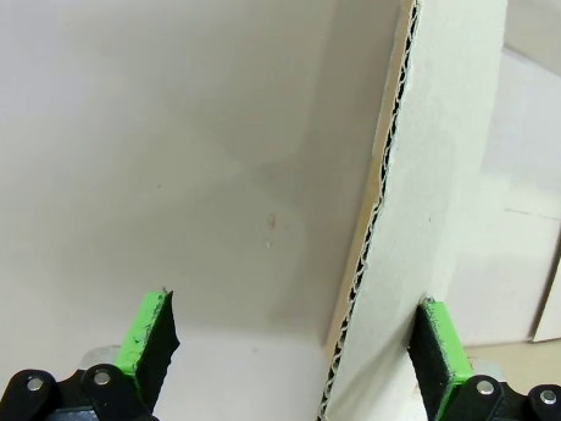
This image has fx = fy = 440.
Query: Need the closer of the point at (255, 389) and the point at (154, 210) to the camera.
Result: The nearer one is the point at (154, 210).
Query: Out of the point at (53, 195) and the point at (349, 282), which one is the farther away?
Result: The more distant is the point at (349, 282).
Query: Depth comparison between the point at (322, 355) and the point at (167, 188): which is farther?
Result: That's the point at (322, 355).
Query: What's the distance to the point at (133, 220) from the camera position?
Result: Close to 9.9 inches.
